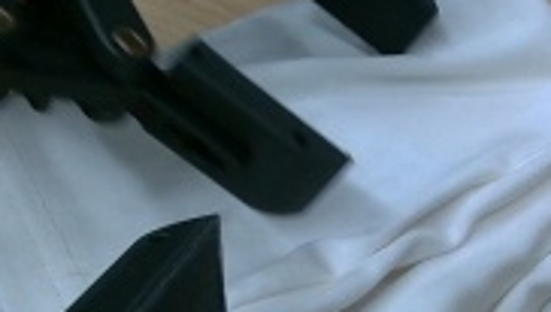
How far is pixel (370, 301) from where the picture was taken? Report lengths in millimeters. 144
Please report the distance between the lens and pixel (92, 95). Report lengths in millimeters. 130
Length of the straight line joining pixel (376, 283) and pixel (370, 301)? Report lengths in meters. 0.004
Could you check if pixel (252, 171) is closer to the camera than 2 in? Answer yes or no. no
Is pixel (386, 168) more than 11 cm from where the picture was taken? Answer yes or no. yes
